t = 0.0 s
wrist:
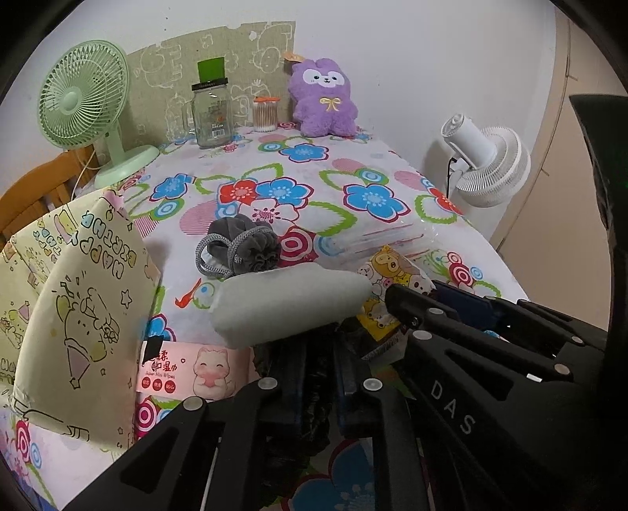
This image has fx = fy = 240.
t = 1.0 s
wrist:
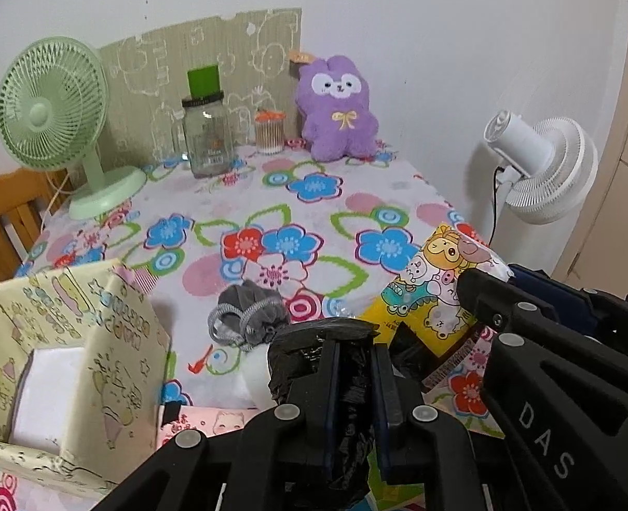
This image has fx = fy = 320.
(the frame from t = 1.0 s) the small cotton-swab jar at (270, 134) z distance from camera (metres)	0.560
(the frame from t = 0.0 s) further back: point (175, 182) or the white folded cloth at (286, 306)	point (175, 182)
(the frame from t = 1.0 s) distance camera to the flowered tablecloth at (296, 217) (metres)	0.406
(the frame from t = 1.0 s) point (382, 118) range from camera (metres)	0.659
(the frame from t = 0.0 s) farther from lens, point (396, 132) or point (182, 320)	point (396, 132)
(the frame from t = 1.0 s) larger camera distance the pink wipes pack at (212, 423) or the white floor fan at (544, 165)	white floor fan
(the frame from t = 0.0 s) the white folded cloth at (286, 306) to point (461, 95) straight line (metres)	0.864
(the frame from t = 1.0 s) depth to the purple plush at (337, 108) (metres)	0.510
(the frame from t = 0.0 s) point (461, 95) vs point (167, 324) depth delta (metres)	0.350
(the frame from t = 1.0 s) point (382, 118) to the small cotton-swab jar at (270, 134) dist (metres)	0.267
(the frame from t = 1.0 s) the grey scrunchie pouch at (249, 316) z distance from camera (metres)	0.239
